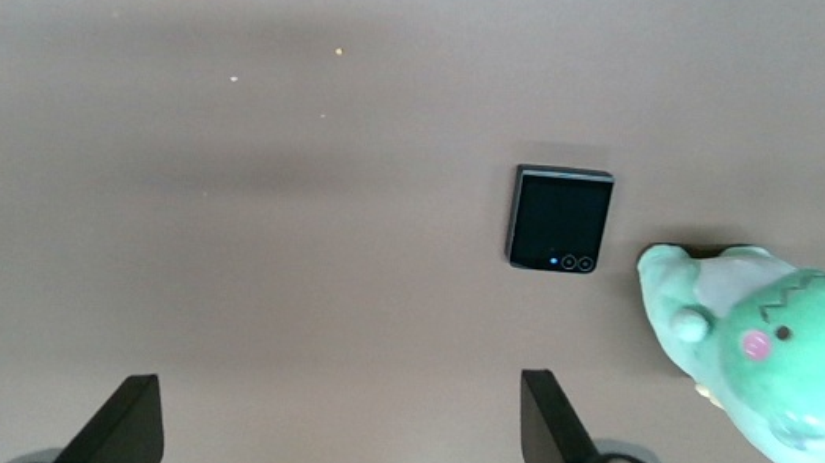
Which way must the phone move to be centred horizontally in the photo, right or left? left
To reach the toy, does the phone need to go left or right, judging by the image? right
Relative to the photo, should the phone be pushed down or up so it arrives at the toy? down
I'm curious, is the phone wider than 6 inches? No
